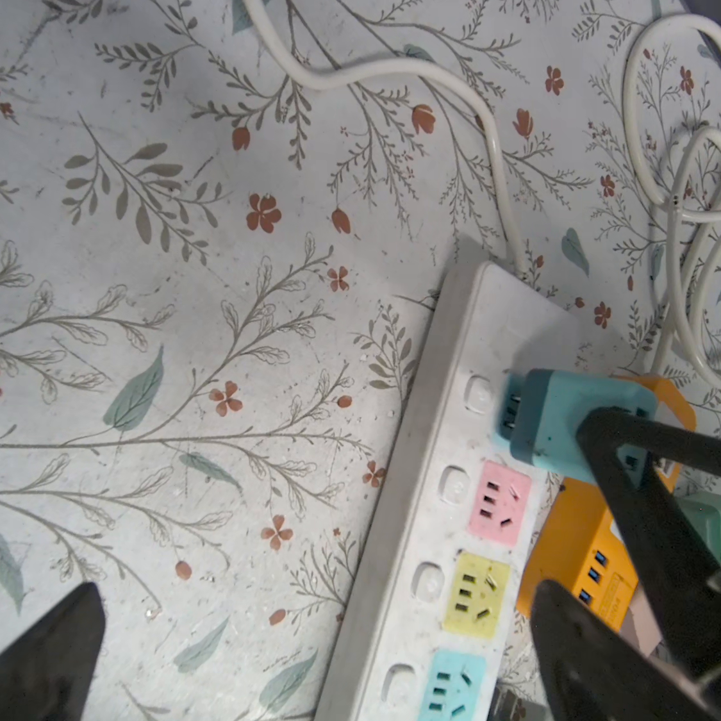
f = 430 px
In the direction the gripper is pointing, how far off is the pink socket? around 97 millimeters
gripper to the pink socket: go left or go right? right
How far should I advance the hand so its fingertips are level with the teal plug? around 92 millimeters
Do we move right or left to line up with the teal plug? right
